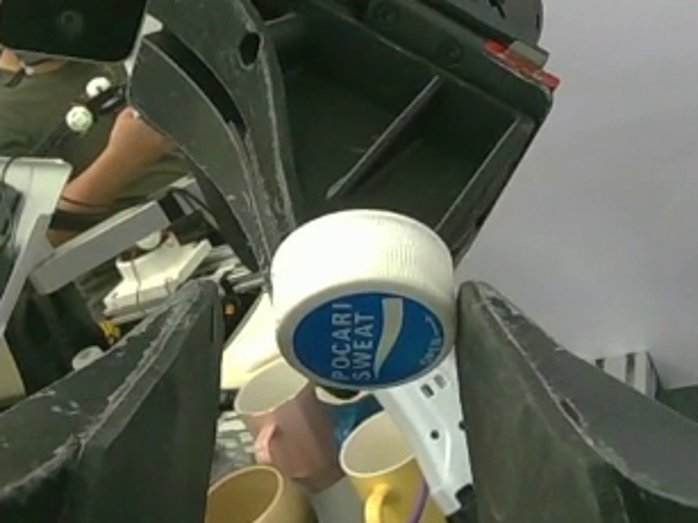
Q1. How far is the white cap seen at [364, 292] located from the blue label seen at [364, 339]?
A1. 0.011 m

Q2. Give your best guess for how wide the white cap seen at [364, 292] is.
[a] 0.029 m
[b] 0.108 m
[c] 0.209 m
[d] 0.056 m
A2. [a] 0.029 m

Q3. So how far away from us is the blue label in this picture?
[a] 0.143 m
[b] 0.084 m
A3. [a] 0.143 m

